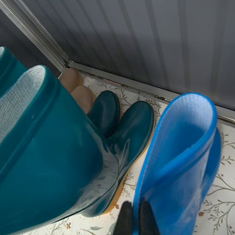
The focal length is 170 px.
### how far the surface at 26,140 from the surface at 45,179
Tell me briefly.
About 45 millimetres apart.

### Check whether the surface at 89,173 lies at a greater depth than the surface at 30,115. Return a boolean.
True

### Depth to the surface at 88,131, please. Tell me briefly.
The camera is 215 millimetres from the surface at 88,131.

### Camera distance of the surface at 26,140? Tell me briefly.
Approximately 160 millimetres.

